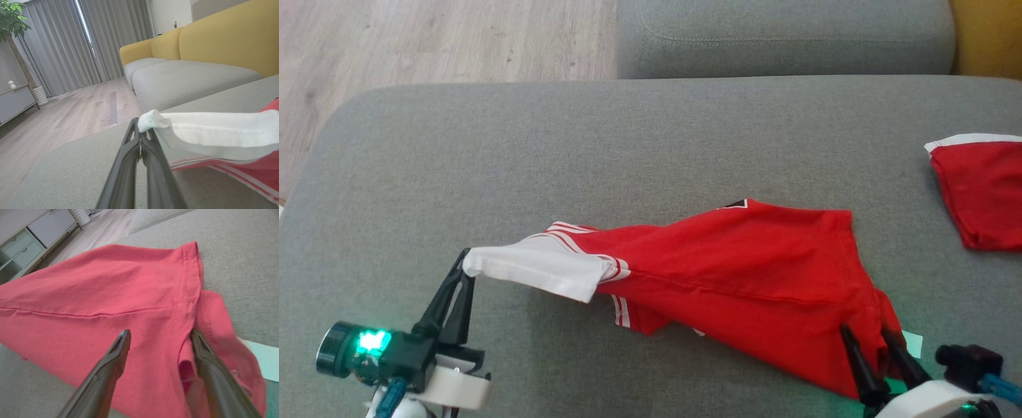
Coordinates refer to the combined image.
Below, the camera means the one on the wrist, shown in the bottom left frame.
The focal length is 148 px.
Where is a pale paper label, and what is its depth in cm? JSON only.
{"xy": [271, 361], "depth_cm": 10.6}
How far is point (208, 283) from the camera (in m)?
0.16
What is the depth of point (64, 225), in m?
2.24
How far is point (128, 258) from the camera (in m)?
0.20
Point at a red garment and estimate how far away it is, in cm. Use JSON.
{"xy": [100, 292], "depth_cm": 17.5}
